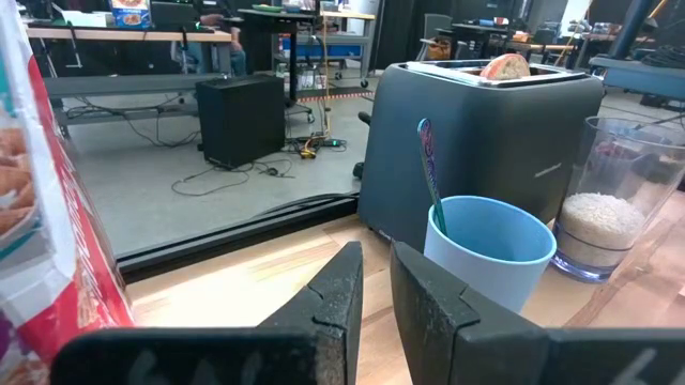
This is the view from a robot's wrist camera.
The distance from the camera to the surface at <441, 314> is 0.064 m.
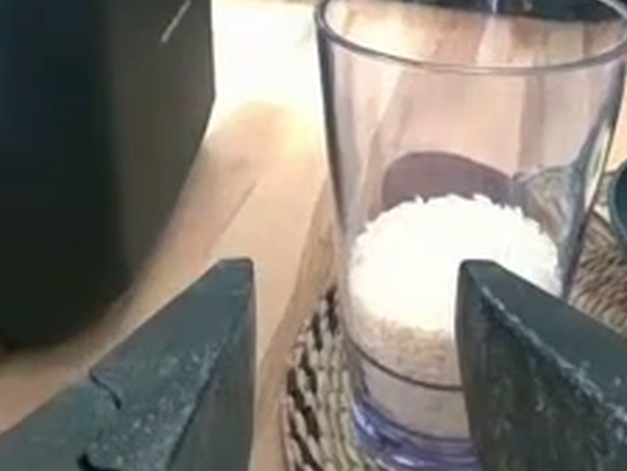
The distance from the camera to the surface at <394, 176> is 0.238 m.
